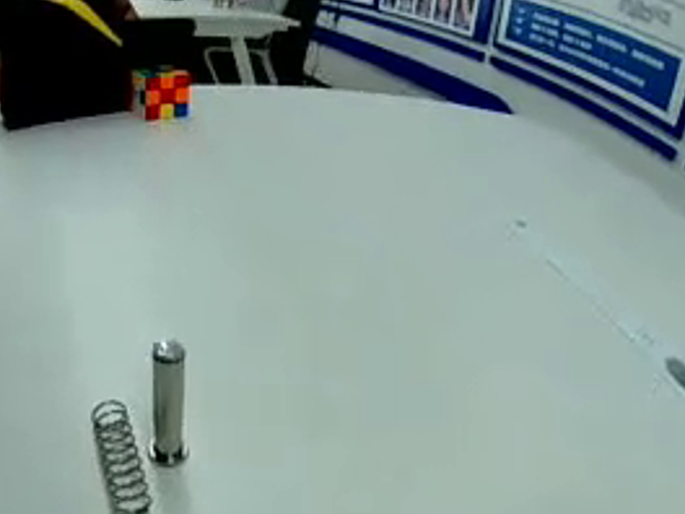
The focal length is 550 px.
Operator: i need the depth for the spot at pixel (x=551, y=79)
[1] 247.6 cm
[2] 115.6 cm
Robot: 1
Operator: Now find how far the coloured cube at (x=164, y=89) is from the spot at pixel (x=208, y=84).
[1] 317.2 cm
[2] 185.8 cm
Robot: 2
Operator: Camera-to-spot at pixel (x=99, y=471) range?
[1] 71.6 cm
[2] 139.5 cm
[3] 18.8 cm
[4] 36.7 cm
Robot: 3
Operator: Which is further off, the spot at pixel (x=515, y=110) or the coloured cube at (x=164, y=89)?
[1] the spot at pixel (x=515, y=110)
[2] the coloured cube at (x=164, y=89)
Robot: 1
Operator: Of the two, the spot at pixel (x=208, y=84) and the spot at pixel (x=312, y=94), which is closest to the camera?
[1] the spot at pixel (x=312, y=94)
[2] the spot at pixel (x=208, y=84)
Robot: 1
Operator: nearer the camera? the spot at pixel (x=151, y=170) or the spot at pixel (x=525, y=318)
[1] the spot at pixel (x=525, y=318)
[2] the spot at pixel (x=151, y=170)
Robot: 1
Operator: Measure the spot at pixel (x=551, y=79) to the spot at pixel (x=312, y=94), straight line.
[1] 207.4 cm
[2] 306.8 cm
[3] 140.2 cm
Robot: 1
